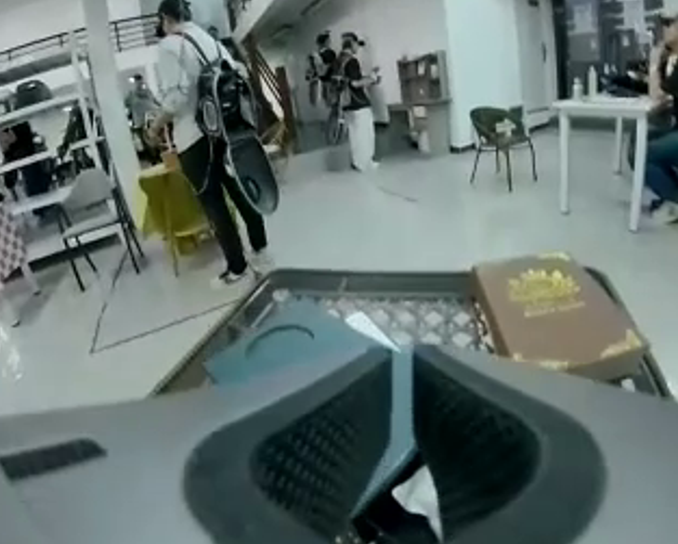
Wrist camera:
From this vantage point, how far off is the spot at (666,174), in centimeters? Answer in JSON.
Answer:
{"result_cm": 128.0}
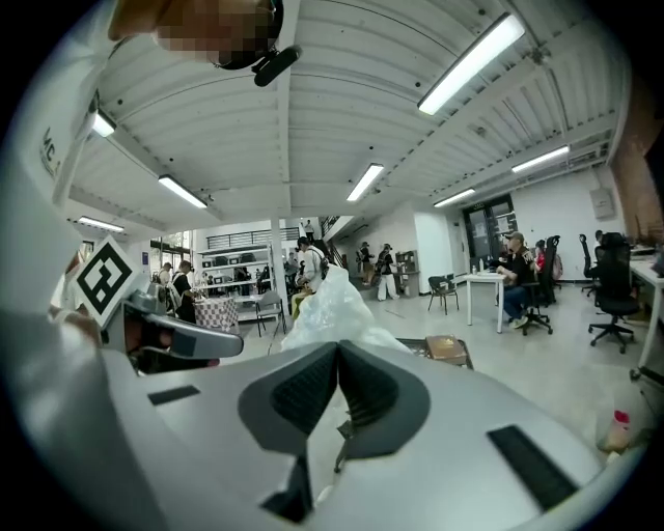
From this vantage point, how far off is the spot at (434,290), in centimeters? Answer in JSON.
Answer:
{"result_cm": 281.2}
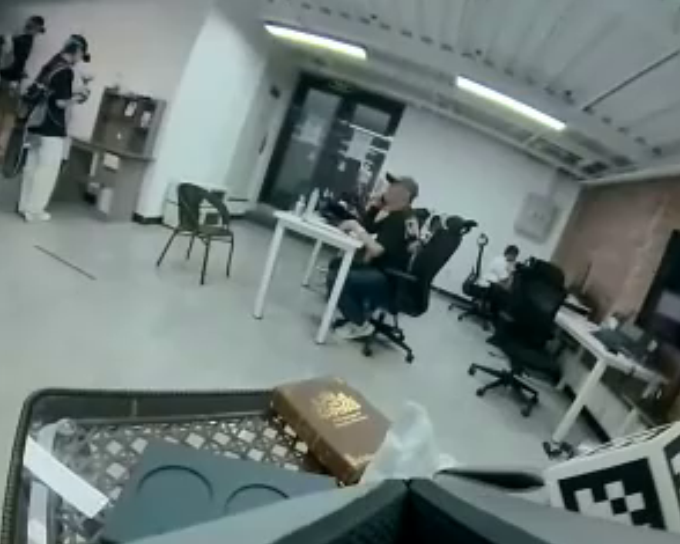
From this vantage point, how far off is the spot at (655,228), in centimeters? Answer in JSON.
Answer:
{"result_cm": 256.3}
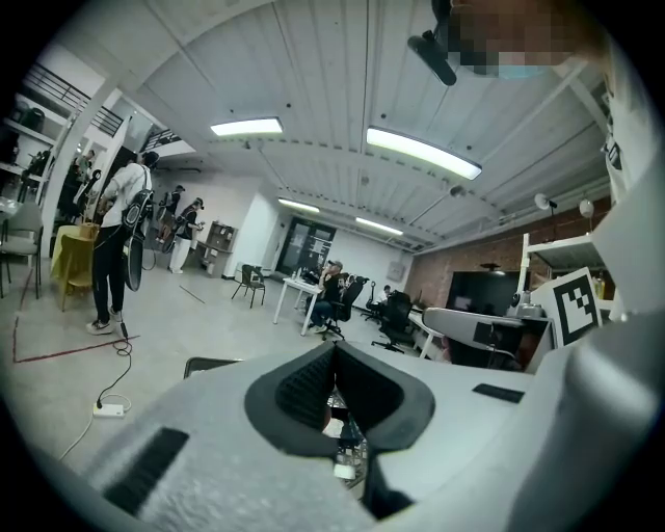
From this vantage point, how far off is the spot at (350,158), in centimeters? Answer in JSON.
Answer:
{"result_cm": 210.5}
